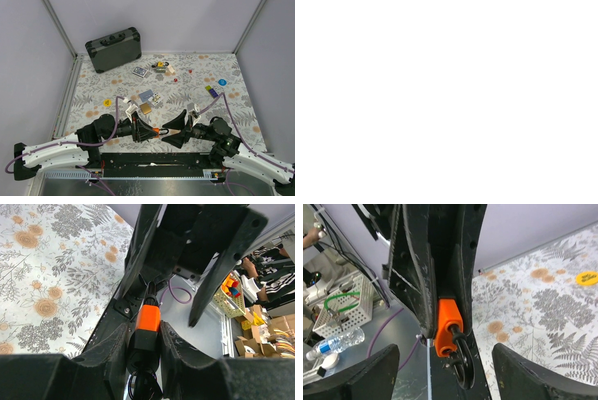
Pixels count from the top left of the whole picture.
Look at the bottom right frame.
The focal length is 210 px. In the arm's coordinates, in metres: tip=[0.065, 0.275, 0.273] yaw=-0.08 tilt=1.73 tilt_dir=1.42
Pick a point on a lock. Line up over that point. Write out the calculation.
Lock: at (447, 324)
Where the gripper would land: (451, 356)
Gap right in the picture: about 0.006 m
Gap up in the picture: about 0.012 m
Picture right, in the arm's axes = (cos(yaw), sin(yaw)) = (cos(-0.08), sin(-0.08)) = (0.997, -0.080)
Picture up, in the arm's axes = (-sin(yaw), cos(yaw)) = (0.080, 0.997)
Move = gap right * picture right + gap up * picture up = 0.006 * (0.997, -0.080) + 0.012 * (0.080, 0.997) = (0.007, 0.011) m
Goal = tip + move = (0.065, 0.275) + (0.007, 0.011) = (0.072, 0.286) m
Length of the move = sqrt(0.007^2 + 0.011^2) = 0.013 m
Lined up to begin with (within 0.02 m)? 0.013 < 0.02, so yes
